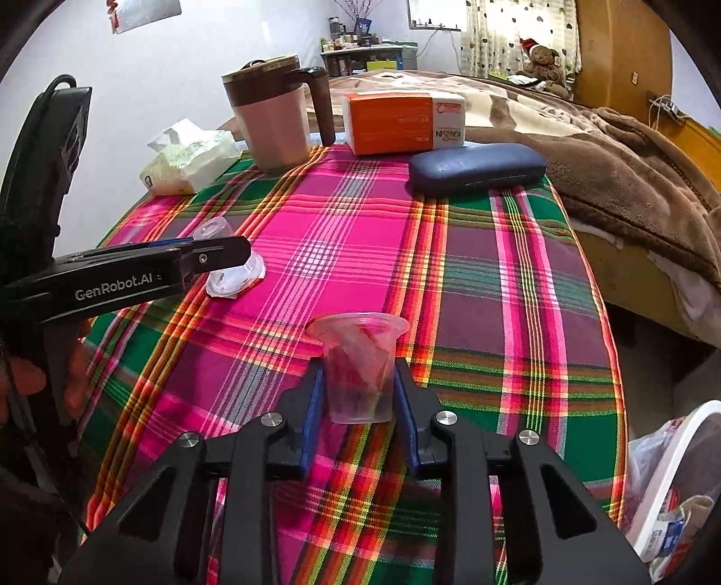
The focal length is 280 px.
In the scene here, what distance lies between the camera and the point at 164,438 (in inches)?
4.41

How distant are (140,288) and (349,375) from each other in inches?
3.49

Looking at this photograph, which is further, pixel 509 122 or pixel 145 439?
pixel 509 122

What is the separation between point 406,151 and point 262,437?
11.47 inches

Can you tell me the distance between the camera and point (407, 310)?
5.79 inches

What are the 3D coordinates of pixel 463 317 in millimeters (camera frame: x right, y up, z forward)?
(58, -10, 140)

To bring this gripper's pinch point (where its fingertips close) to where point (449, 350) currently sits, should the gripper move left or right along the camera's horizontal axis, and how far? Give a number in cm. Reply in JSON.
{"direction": "right", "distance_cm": 4.5}

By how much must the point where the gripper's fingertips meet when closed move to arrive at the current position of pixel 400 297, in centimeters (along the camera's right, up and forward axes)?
(2.5, 3.7, 2.4)

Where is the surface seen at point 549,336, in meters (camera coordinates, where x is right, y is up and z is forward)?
(0.107, -0.021, 0.123)

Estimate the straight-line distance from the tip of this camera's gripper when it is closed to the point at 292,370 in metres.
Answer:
0.032

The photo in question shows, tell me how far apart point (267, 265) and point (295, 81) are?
195 mm

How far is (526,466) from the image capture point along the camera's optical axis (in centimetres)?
5.4

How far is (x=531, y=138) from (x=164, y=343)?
0.613 m

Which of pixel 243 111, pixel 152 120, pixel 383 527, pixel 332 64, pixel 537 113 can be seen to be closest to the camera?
pixel 383 527

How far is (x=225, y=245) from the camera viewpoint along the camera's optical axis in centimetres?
14.6

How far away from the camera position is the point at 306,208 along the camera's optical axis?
0.223 m

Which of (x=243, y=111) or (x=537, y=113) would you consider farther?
(x=537, y=113)

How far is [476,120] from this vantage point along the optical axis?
564 mm

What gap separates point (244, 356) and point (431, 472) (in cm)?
11.3

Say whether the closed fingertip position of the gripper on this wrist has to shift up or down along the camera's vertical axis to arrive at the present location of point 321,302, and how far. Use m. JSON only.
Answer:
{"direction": "up", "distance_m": 0.034}

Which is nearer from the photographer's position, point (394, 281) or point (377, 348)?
point (377, 348)

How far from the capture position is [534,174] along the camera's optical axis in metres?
0.208

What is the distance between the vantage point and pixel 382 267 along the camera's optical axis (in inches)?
6.69

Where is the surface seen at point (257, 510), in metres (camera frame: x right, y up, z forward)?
(-0.021, -0.046, 0.045)

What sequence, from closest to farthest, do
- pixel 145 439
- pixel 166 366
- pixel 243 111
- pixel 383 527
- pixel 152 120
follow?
pixel 383 527
pixel 145 439
pixel 166 366
pixel 243 111
pixel 152 120

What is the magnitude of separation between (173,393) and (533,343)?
20.2cm

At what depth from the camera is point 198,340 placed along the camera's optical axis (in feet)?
0.496
